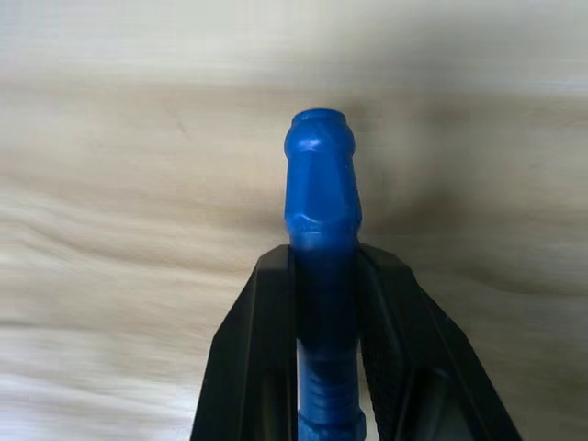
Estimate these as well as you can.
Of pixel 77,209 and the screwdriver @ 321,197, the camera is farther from pixel 77,209.
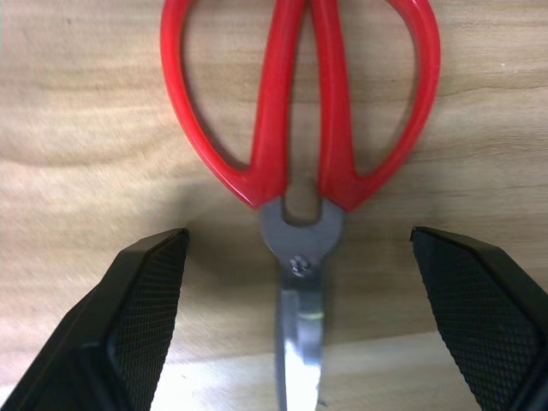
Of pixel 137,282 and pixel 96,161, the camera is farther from pixel 96,161.
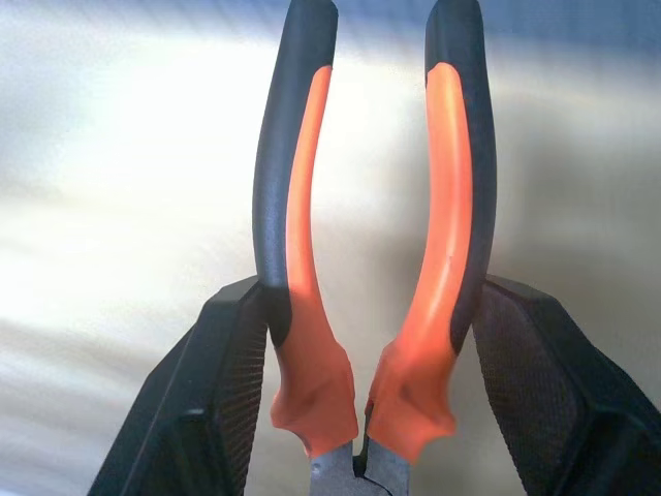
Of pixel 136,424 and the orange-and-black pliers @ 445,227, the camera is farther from the orange-and-black pliers @ 445,227.
